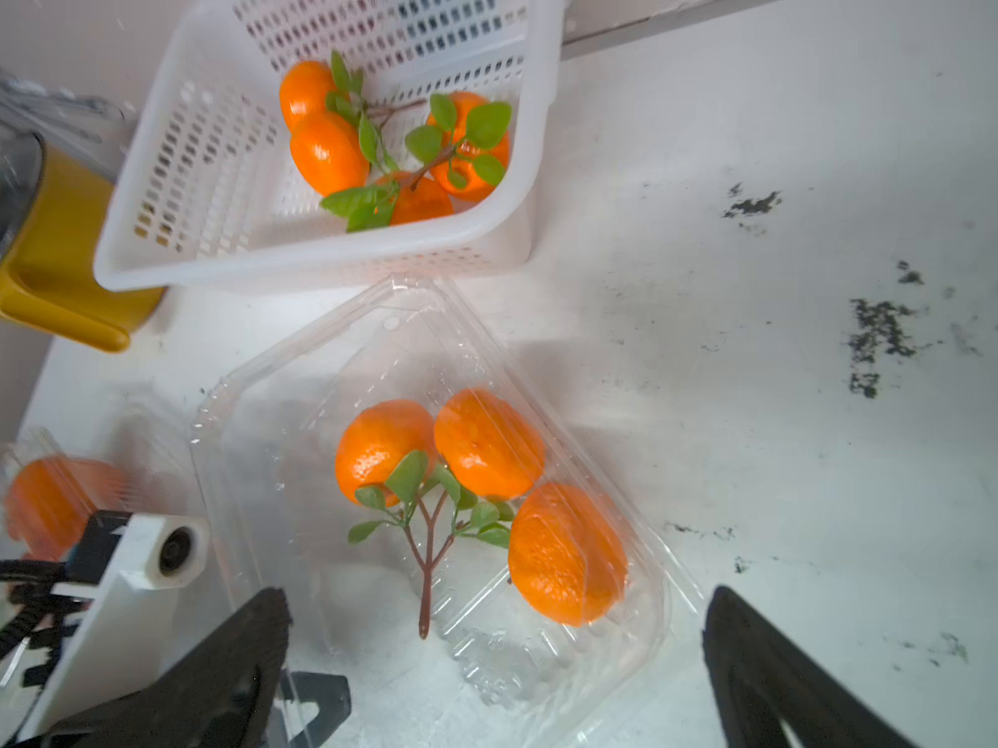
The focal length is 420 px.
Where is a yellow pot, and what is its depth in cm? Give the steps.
Location: (14, 268)
Endpoints: (23, 324), (102, 178)
Size in the image = sqrt((102 - 23)^2 + (324 - 178)^2) = 166 px
Physical size: about 14.9 cm
Depth = focal length * physical size / size in the image = 420 * 14.9 / 166 = 37.7 cm
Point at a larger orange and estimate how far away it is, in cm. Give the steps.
Location: (567, 559)
Endpoints: (518, 589), (608, 523)
Size in the image = sqrt((608 - 518)^2 + (589 - 523)^2) = 112 px
Physical size: about 5.1 cm
Depth = focal length * physical size / size in the image = 420 * 5.1 / 112 = 19.1 cm
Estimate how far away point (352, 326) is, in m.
0.339
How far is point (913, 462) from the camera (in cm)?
18.8
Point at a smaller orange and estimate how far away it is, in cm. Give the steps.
Location: (305, 89)
Endpoints: (281, 105), (331, 73)
Size in the image = sqrt((331 - 281)^2 + (105 - 73)^2) = 59 px
Physical size: about 4.8 cm
Depth = focal length * physical size / size in the image = 420 * 4.8 / 59 = 34.2 cm
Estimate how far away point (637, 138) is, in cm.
28.4
